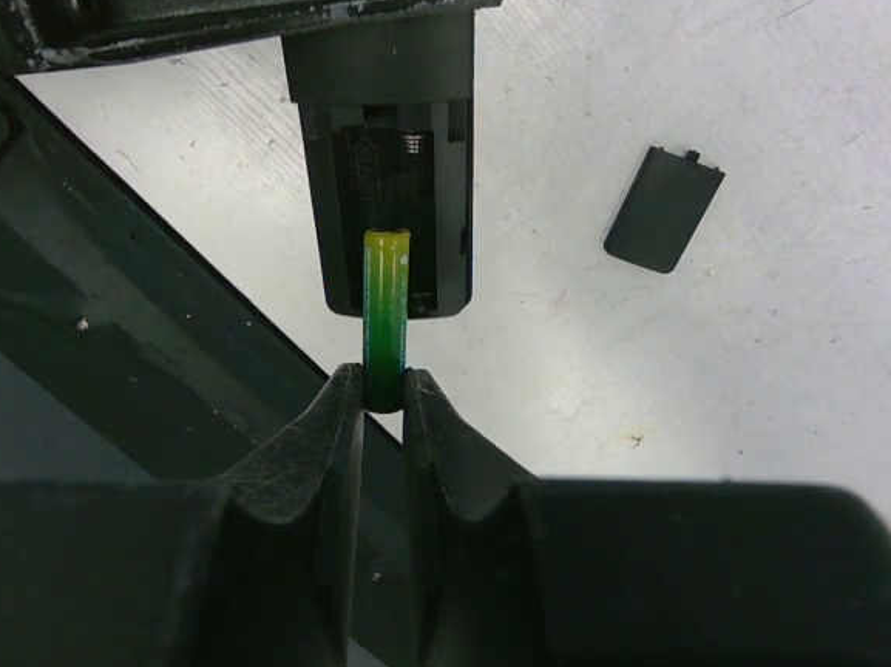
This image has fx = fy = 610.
From one end to the other, the back cover at (663, 209) is roughly 0.061 meters.
The back cover at (663, 209) has a width of 0.038 meters.
From the viewpoint of this photo, the green battery at (385, 309) is 0.136 meters away.
